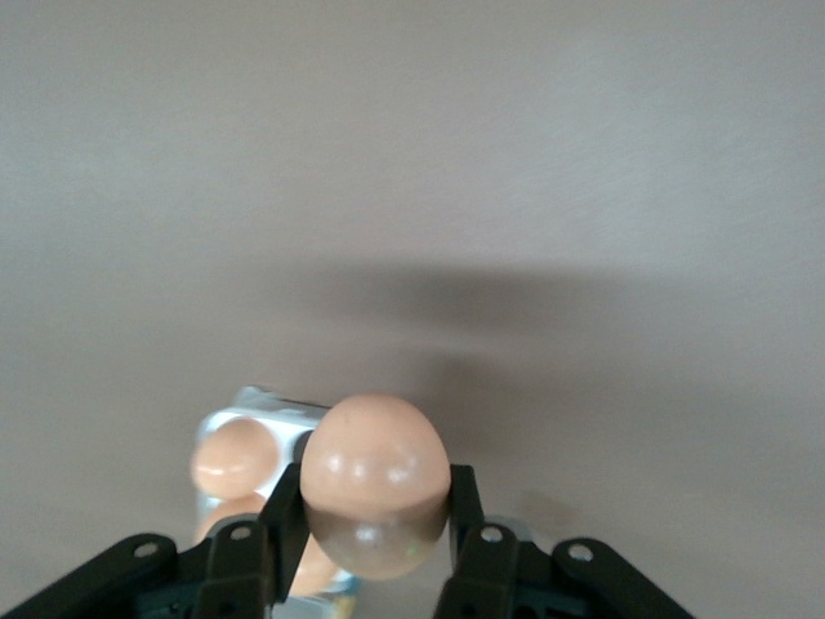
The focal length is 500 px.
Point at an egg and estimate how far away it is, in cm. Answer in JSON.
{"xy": [375, 481], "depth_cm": 13.2}
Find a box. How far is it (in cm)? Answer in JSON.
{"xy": [286, 431], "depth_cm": 27.5}
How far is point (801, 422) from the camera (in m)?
0.241
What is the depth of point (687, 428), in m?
0.254
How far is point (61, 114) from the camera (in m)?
0.326
